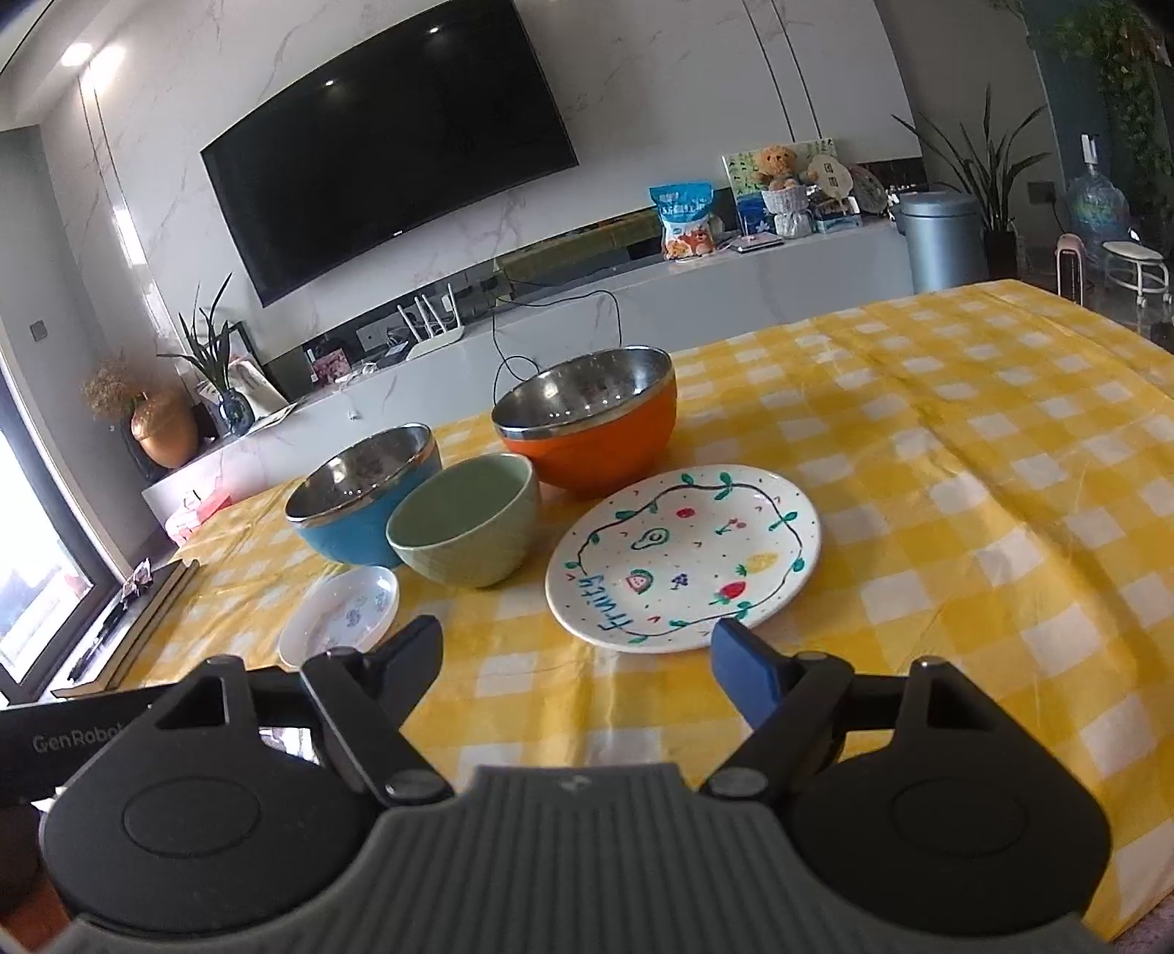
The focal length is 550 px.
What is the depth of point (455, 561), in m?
0.29
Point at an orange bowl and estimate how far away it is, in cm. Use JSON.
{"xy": [593, 422], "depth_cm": 31.4}
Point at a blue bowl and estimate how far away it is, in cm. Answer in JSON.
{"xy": [328, 521], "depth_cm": 33.3}
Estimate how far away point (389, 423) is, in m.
1.70
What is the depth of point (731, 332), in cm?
149.2
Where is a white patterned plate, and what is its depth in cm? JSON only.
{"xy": [679, 551], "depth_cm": 28.7}
